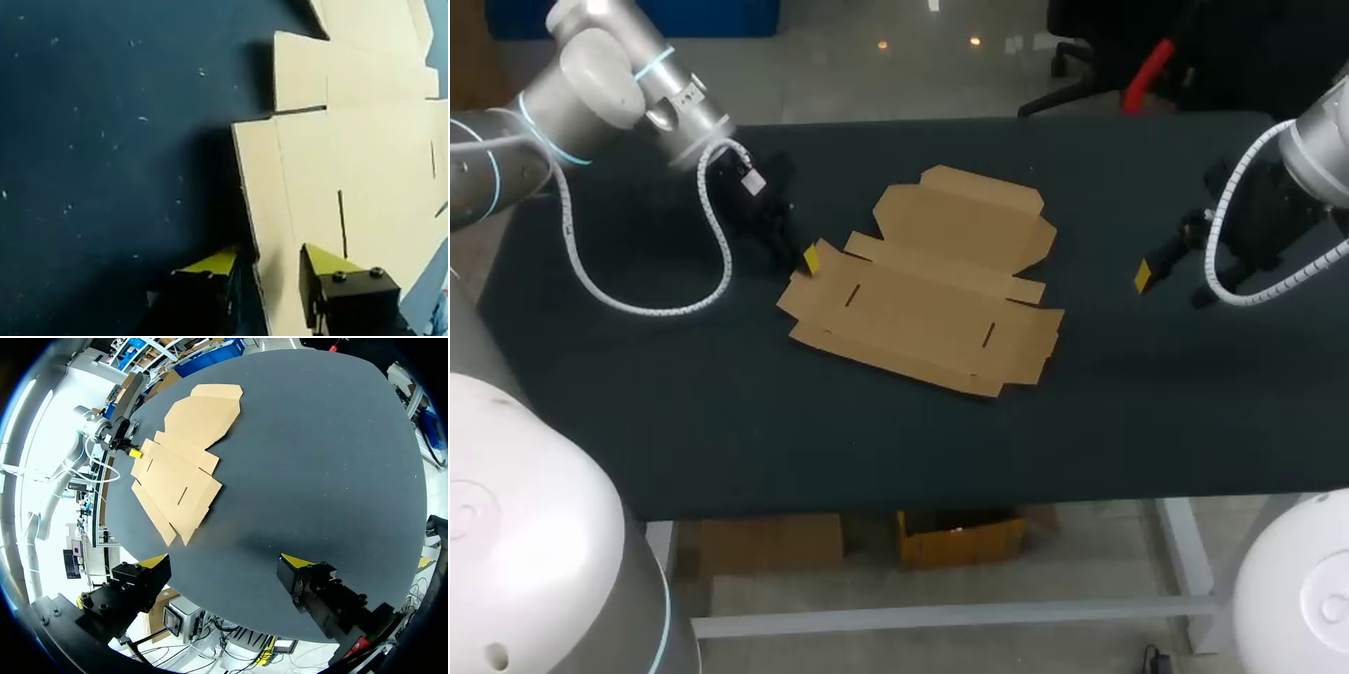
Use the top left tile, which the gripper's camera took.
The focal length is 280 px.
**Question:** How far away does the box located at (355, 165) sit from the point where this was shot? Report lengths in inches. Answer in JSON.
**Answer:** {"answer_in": 6.3}

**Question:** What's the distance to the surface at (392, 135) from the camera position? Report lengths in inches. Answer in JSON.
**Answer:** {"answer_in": 7.5}

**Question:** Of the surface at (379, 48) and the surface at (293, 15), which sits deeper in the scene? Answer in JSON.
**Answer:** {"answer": "surface at (379, 48)"}

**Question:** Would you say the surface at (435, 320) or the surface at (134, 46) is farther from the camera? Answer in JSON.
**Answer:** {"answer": "surface at (435, 320)"}

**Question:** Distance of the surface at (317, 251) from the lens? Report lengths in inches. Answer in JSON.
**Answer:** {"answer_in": 4.0}

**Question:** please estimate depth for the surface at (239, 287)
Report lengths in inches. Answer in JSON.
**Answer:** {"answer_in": 4.4}

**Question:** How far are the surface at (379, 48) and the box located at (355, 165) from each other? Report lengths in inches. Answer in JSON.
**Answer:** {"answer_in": 4.2}

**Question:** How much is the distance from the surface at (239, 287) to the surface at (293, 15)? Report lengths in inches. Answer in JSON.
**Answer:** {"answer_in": 5.5}

